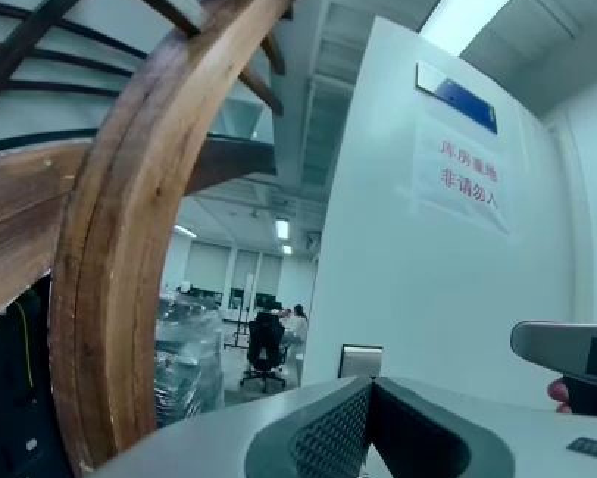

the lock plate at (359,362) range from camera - 29.8 cm
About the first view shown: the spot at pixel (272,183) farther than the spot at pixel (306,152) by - 45.9 cm
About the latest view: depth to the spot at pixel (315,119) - 169.3 cm
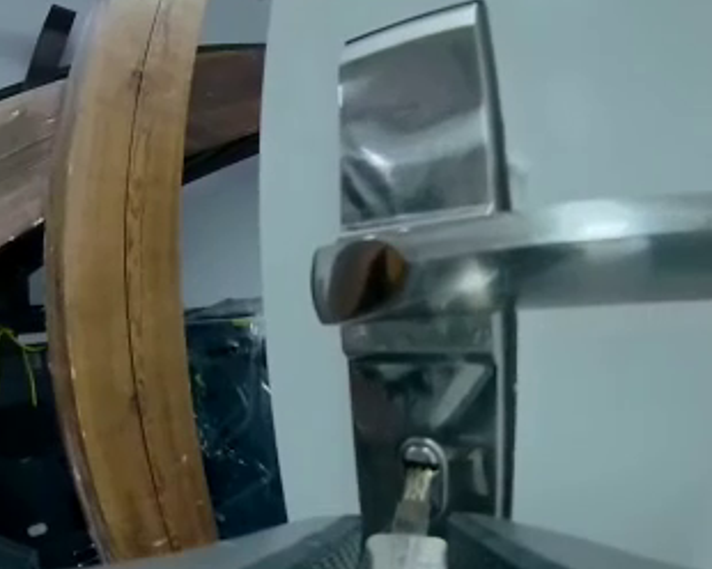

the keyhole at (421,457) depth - 12.5 cm
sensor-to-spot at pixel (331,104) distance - 15.8 cm
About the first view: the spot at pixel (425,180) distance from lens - 37.5 cm
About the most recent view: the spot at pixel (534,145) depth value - 10.9 cm
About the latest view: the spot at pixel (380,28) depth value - 14.5 cm
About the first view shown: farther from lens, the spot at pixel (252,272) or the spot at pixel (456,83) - the spot at pixel (252,272)
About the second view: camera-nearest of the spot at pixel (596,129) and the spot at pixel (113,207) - the spot at pixel (596,129)
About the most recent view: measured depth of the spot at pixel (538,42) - 10.9 cm
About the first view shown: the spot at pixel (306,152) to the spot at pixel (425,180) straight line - 190.9 cm
